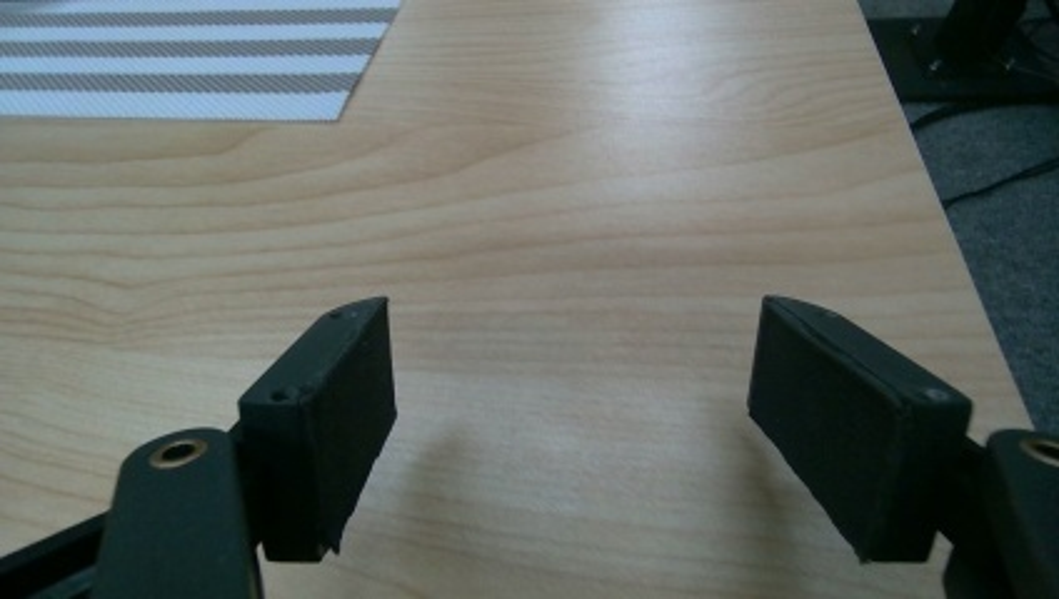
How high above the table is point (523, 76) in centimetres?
It's 0.0 cm up.
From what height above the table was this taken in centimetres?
The camera is at 10.9 cm.
